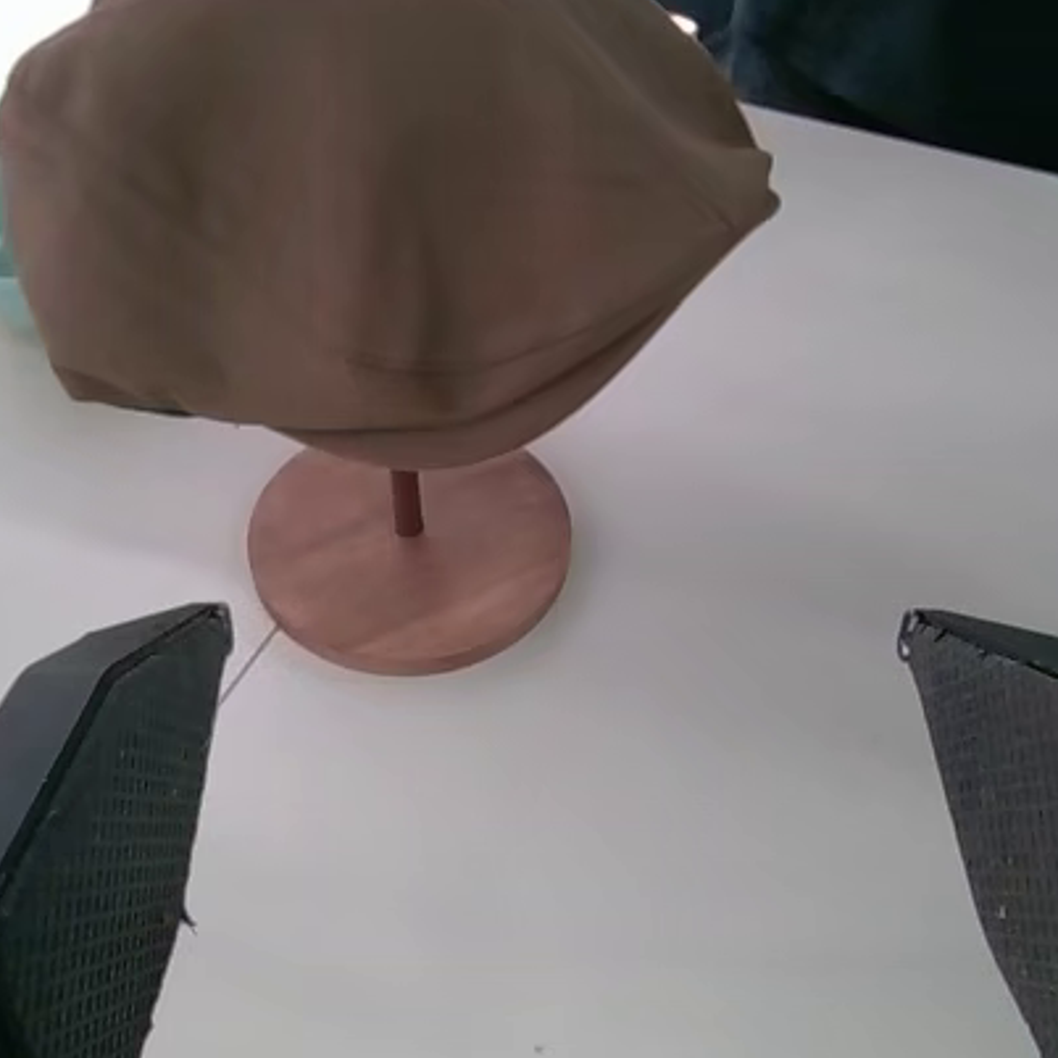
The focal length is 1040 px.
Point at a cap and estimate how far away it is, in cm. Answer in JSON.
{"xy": [380, 190], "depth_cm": 24.5}
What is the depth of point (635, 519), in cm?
45.3
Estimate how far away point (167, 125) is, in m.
0.249
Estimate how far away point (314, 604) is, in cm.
41.0
